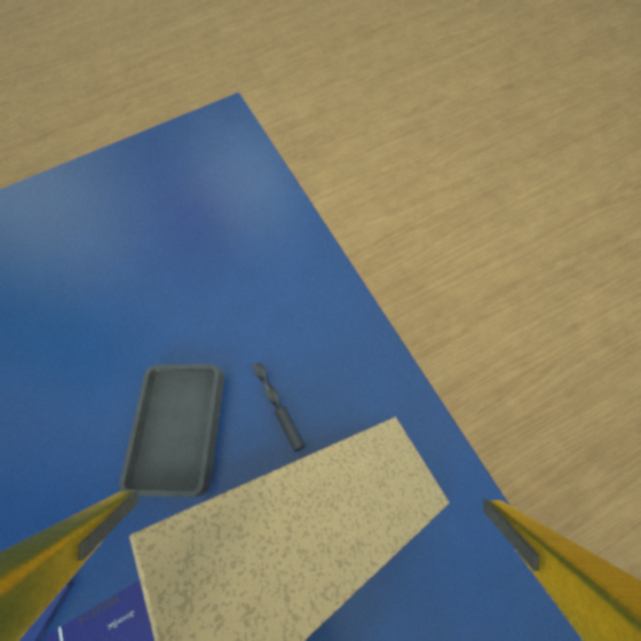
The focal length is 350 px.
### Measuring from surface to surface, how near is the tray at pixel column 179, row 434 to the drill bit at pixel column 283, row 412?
About 3.1cm

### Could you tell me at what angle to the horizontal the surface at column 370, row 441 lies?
About 44 deg

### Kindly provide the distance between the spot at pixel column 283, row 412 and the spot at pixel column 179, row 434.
About 10.0cm

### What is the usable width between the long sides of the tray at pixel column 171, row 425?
About 6.6cm

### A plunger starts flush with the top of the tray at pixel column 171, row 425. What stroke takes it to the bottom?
About 1.2cm

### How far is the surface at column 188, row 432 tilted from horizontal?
About 0 deg

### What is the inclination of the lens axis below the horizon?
About 65 deg

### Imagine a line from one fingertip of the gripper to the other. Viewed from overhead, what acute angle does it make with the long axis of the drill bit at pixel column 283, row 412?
About 59 deg

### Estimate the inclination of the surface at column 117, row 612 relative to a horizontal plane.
About 0 deg

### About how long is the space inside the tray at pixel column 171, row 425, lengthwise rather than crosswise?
About 10.6cm

